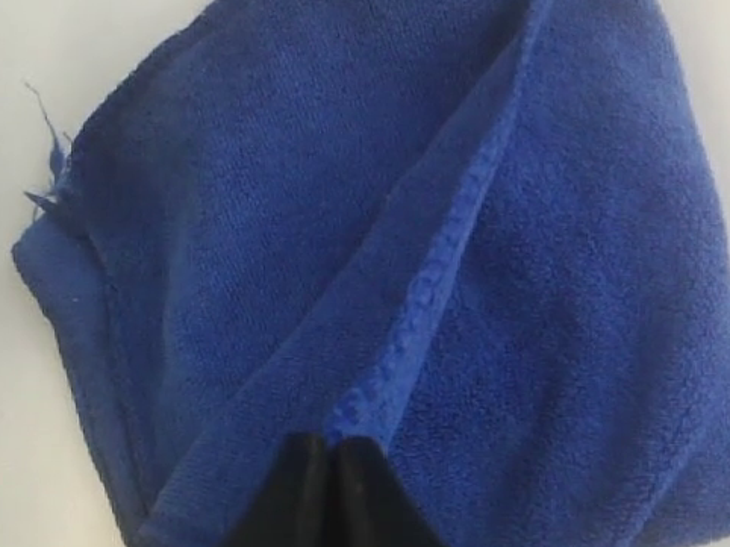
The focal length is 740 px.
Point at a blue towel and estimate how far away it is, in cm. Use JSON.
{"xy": [396, 205], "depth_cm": 17.8}
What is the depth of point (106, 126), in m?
0.206
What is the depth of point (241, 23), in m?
0.184
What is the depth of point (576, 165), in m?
0.173
